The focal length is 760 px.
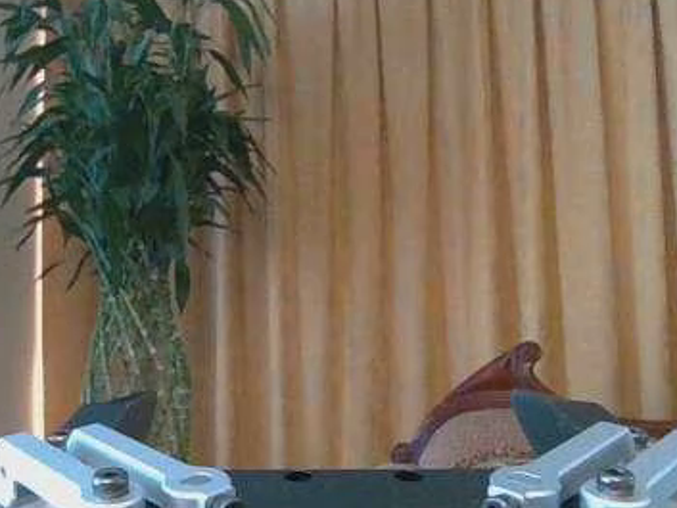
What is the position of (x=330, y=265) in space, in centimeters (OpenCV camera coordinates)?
(-2.9, 3.8, 258.2)

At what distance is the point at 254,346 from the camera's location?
261.7 centimetres

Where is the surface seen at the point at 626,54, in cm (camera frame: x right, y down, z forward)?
(89.5, -62.3, 237.2)

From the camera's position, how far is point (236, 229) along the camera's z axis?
2.67m

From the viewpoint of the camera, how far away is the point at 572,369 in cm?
237.8

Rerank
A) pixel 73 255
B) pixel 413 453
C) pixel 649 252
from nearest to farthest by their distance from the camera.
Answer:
1. pixel 413 453
2. pixel 649 252
3. pixel 73 255

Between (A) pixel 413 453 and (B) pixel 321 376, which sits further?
(B) pixel 321 376

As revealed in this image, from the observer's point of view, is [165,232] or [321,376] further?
[321,376]

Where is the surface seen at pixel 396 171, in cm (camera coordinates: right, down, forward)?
(19.1, -27.8, 253.8)

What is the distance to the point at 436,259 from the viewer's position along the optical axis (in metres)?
2.50

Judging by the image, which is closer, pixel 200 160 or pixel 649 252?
pixel 200 160

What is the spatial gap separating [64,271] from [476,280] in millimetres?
1513

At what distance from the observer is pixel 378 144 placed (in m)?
2.56

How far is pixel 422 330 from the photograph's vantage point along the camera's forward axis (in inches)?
98.41

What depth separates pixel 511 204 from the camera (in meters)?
2.44

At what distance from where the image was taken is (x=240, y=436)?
8.547 ft

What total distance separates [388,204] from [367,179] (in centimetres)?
11.3

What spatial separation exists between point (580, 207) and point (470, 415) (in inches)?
33.34

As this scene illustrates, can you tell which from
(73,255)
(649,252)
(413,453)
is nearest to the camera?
(413,453)

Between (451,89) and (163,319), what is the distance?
3.961 feet

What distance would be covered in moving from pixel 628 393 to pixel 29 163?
1.86 metres

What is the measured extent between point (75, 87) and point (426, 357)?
1.37 m

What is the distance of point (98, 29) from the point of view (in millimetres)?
2033
